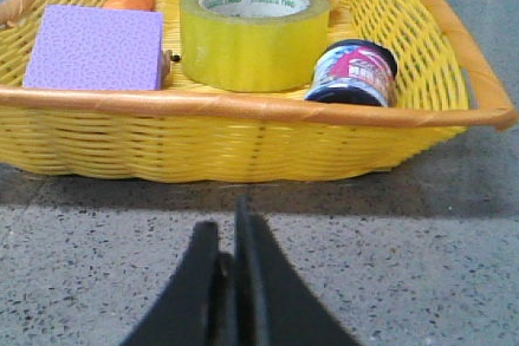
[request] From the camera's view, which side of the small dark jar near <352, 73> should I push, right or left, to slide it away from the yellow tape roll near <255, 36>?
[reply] Left
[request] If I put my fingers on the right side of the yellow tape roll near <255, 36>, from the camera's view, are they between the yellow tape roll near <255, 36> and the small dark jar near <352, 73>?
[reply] Yes
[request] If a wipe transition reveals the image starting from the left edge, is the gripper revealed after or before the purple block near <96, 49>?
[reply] After
